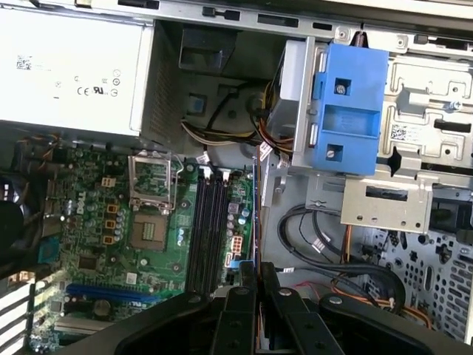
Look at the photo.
### Which direction, right or left, would a robot push the green motherboard located at (117, 258) to get it to the blue drive cage?
right

### Is the blue drive cage supposed to come closer to the camera or go farther from the camera to get to the green motherboard located at (117, 258)?
farther

### Using the blue drive cage as the origin, is the green motherboard located at (117, 258) up or down along the image's vertical axis?
down

### Is the 0.7 in finger gap too small to fit the blue drive cage? Return a boolean.
true

